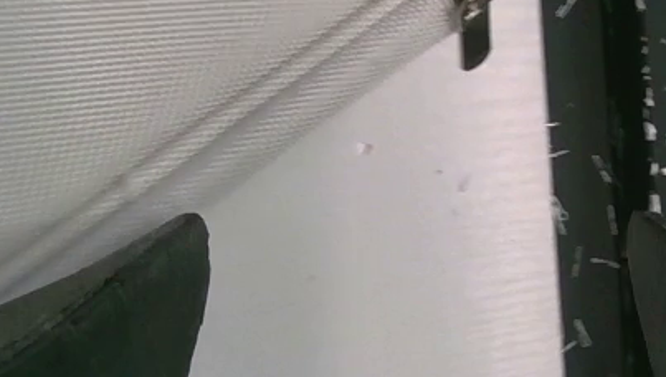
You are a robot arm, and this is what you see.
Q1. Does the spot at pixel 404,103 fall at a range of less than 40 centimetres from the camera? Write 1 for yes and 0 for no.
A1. 1

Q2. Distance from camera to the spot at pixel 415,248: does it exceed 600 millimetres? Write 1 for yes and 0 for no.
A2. 0

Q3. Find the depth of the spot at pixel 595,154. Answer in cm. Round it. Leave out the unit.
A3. 27

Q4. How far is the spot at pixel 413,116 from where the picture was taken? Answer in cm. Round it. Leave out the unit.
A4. 25

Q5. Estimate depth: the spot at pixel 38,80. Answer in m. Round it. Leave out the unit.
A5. 0.15

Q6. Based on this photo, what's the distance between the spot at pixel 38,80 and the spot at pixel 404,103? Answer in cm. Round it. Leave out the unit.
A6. 13

